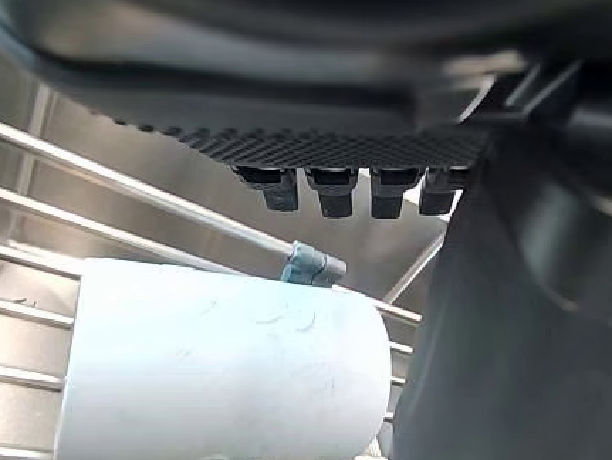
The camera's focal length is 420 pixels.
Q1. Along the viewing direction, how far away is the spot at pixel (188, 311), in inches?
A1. 5.9 in

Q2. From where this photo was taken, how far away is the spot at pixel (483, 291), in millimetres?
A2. 52 mm

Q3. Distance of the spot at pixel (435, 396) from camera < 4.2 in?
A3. yes

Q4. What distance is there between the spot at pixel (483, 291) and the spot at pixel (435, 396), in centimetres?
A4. 2.0 cm

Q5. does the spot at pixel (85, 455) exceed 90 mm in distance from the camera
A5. yes

